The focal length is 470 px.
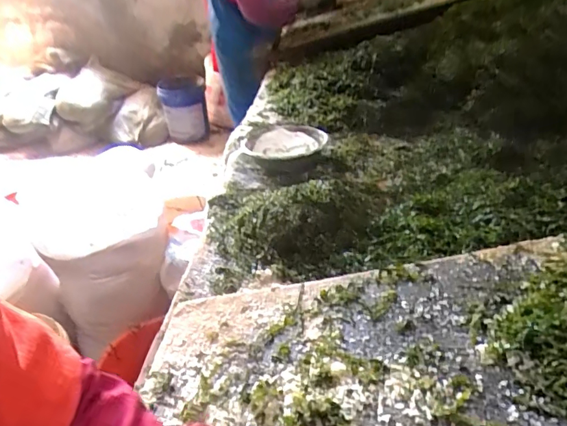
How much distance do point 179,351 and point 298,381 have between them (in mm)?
171

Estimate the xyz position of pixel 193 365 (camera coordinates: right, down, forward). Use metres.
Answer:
(-0.106, 0.179, 0.553)

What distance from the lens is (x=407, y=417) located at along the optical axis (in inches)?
16.66

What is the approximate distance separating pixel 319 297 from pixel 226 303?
5.03 inches

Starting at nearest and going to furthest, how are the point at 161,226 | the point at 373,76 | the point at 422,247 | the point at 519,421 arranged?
1. the point at 519,421
2. the point at 422,247
3. the point at 373,76
4. the point at 161,226

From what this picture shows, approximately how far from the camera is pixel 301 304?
0.586m

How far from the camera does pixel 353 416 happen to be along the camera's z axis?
0.435 meters

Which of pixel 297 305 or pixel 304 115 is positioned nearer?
pixel 297 305

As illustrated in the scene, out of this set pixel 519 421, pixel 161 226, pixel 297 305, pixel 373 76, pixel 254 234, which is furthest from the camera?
pixel 161 226

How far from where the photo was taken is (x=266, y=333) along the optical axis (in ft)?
1.857

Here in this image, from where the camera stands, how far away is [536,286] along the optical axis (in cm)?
48.2

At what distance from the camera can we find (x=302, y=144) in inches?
45.54

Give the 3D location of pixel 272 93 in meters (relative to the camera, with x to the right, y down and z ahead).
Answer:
(-0.037, -0.412, 1.615)

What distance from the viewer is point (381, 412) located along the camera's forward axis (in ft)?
1.429

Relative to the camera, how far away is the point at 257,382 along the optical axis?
0.505 metres

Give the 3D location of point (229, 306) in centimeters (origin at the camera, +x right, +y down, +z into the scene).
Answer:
(-7.1, 12.3, 61.8)

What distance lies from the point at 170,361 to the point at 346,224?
0.400 m

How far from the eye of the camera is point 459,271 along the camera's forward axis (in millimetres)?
552

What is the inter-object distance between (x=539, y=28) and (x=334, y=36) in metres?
0.571

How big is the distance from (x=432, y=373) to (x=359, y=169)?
2.132 ft

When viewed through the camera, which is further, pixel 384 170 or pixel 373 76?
pixel 373 76

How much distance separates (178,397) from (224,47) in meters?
1.609

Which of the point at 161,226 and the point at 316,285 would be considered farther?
the point at 161,226
